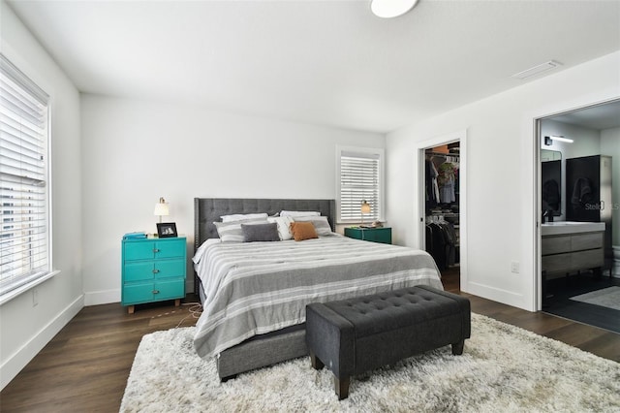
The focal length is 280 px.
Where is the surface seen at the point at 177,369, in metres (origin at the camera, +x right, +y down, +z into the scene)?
(-0.94, 1.15, 2.00)

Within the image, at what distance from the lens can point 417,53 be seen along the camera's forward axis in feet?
8.38

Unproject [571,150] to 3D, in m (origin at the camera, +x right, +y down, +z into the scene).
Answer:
(3.95, -0.84, 4.27)

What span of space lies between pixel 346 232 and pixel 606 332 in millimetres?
3166

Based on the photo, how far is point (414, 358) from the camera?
212 centimetres

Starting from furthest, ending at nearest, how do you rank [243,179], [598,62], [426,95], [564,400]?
[243,179]
[426,95]
[598,62]
[564,400]

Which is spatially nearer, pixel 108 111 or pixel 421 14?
pixel 421 14

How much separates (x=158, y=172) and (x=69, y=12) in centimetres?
202

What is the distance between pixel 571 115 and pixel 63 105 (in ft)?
20.4

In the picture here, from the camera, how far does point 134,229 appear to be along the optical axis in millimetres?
3643

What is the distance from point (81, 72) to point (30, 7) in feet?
3.34

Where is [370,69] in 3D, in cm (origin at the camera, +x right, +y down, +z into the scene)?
(61, -138, 284)

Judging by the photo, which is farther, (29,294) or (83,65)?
(83,65)

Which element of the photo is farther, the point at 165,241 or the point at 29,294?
the point at 165,241

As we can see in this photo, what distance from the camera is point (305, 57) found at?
103 inches

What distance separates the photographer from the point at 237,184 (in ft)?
13.8

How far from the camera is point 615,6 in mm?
1935

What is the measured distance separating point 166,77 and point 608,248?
6.27m

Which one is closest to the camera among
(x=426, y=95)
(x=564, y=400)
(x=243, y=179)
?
(x=564, y=400)

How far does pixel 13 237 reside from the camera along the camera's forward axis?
204 centimetres

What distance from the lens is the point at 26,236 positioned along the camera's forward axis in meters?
2.21

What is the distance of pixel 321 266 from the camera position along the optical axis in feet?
7.25

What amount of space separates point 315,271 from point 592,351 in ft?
7.50
